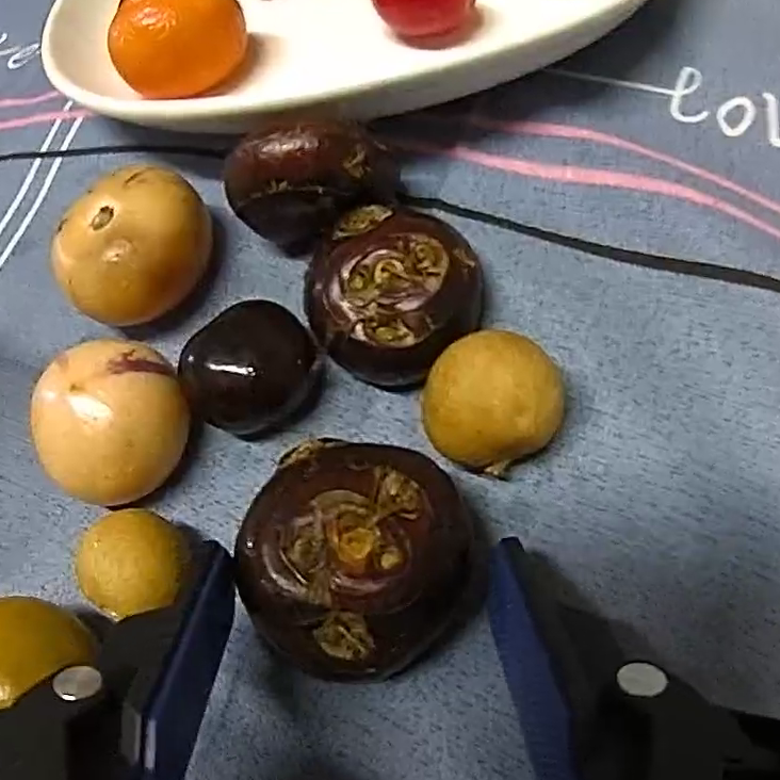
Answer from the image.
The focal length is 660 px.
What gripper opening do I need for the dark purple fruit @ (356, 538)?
Roughly 4.3 cm.
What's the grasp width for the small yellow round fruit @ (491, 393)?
That'd be about 2.8 cm.
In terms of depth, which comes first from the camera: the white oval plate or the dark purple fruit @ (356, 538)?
Closer: the dark purple fruit
